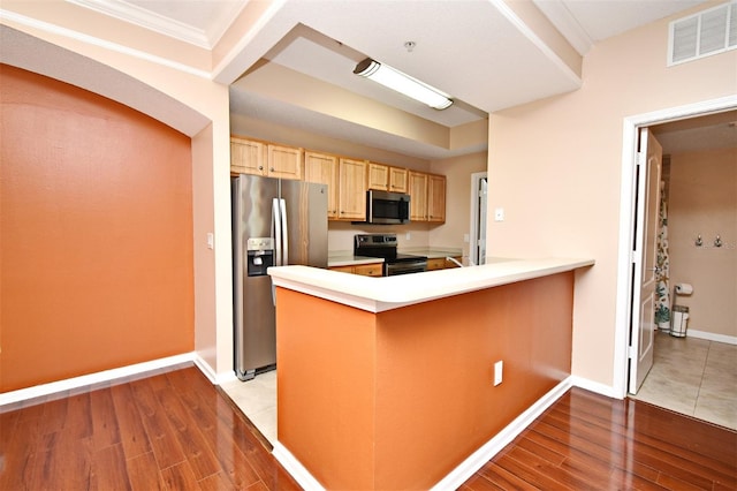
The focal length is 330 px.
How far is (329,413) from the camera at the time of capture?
1444mm

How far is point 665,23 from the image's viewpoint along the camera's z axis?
2.19 m

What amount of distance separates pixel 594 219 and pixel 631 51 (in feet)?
3.88

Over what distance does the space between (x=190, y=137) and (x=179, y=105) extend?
58cm

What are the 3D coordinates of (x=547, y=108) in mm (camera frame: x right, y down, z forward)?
(1484, -1131, 2764)

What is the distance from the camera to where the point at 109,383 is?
261 centimetres

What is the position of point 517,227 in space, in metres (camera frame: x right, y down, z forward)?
(1.33, -0.16, 2.97)

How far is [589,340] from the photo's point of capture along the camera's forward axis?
8.54ft

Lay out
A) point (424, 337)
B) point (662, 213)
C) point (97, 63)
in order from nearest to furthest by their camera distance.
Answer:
1. point (424, 337)
2. point (97, 63)
3. point (662, 213)

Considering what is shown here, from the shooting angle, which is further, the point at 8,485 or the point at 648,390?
the point at 648,390

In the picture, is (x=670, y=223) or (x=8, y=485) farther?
(x=670, y=223)

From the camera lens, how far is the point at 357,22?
180 cm

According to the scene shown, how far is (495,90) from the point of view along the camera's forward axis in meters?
2.63

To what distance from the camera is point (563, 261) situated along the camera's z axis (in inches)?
93.3

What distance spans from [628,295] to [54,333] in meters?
4.23

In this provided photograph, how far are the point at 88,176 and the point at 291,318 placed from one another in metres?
2.17

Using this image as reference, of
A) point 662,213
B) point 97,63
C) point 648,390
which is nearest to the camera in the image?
point 97,63

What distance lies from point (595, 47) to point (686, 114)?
0.81 m

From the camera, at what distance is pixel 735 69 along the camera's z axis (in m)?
1.97

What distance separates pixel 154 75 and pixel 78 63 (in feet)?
1.37

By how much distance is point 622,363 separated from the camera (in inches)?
96.5

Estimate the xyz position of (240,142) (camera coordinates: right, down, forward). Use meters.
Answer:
(-1.16, -0.93, 3.02)

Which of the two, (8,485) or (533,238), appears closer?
(8,485)
